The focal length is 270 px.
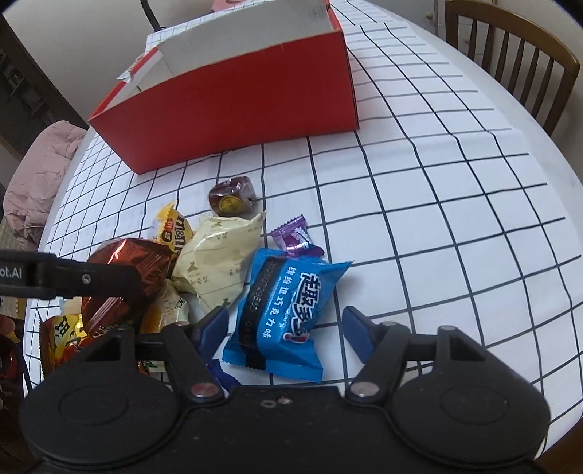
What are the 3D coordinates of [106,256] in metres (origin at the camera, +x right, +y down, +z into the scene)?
(-0.124, 0.006, 0.157)

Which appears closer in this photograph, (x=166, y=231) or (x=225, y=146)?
(x=166, y=231)

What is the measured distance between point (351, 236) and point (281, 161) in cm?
10.7

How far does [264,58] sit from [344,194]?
5.12 inches

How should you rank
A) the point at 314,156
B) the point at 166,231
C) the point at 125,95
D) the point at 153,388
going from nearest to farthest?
the point at 153,388
the point at 166,231
the point at 314,156
the point at 125,95

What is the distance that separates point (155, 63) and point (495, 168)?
473mm

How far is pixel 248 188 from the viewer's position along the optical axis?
0.219m

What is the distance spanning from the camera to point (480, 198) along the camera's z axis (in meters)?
0.182

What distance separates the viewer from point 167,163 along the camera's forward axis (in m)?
0.303

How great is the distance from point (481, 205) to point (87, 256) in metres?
0.432

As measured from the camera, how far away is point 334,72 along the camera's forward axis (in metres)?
0.187

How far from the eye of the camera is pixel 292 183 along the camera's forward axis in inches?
9.36

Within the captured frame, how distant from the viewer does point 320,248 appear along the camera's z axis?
0.194 m

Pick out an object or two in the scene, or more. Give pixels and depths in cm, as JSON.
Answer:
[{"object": "blue packet", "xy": [284, 310], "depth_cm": 14.7}, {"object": "worktop", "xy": [456, 204], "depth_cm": 18.7}]

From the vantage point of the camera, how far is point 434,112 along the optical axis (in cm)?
23.7

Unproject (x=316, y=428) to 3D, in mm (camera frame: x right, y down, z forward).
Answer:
(6, 36, 45)

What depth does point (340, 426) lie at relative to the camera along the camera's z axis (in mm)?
46
